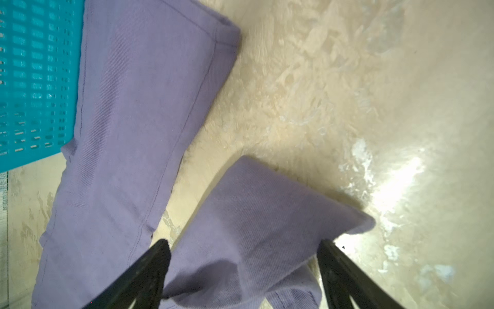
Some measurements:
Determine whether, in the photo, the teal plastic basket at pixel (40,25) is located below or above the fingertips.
Above.
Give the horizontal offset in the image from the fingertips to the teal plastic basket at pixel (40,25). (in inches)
Left: 8.6 inches.
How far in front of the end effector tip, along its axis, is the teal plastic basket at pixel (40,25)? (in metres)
0.157 metres.
